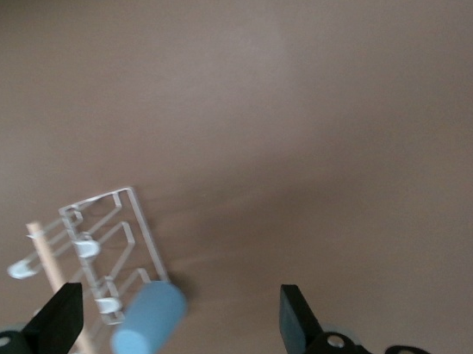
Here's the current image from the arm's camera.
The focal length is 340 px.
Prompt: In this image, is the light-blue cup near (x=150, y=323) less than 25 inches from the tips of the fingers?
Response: yes

